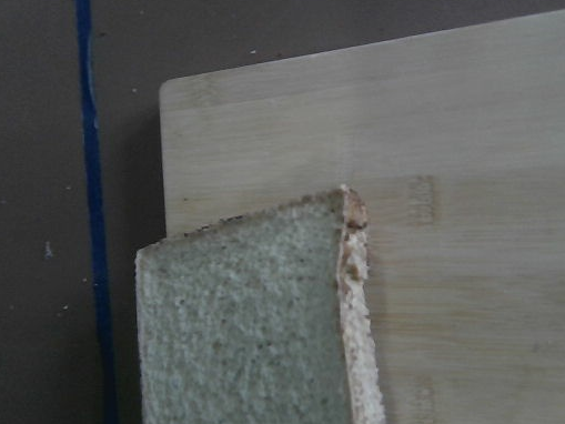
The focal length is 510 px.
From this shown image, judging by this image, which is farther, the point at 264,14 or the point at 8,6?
the point at 8,6

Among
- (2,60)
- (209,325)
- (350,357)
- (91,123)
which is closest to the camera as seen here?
(350,357)

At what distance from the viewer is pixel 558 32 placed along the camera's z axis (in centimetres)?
17.7

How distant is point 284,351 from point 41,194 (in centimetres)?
18.3

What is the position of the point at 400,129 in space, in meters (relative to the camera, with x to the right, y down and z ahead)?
(0.045, -0.032, 0.196)

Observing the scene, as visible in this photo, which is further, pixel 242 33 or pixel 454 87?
pixel 242 33

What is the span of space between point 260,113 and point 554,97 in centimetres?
11.3

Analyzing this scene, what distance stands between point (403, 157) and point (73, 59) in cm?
18.3

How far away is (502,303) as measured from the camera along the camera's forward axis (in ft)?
0.582

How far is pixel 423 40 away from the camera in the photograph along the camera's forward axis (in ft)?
0.642

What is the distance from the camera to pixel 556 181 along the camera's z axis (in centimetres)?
17.4

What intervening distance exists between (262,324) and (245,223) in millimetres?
34

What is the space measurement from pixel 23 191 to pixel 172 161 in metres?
0.105

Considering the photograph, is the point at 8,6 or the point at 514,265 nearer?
the point at 514,265

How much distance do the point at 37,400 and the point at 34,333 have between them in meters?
0.035

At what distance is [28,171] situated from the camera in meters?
0.283

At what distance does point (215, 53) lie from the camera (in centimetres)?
24.0

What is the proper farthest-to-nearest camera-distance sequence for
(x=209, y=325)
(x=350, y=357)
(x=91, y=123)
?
1. (x=91, y=123)
2. (x=209, y=325)
3. (x=350, y=357)

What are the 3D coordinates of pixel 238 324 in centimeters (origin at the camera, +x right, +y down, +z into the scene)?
(-1.4, 3.7, 16.8)

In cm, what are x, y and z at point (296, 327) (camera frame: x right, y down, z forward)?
(0.5, 3.6, 15.9)

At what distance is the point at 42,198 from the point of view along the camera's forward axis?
0.279 meters

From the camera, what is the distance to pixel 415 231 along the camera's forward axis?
0.191 meters

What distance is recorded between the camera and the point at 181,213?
22.9cm
